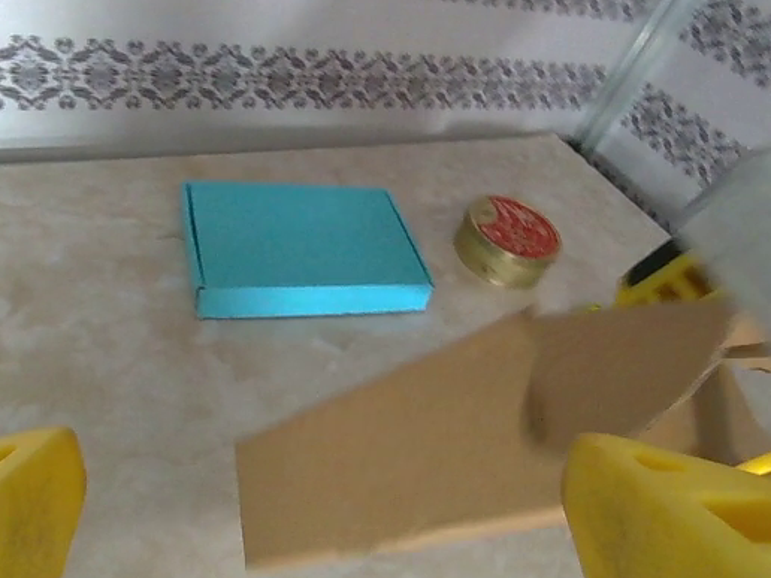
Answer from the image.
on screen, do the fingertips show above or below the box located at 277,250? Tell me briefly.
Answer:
The fingertips appear below the box located at 277,250 in the camera image.
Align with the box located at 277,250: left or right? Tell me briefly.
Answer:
From what I can see, left.
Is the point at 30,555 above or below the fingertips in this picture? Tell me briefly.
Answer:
The point at 30,555 appears below the fingertips in the picture.
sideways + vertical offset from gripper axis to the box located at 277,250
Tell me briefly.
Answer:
Move the gripper 3.7 cm left and 14.1 cm down.
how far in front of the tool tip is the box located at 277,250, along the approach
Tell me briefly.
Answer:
36.1 cm or so.
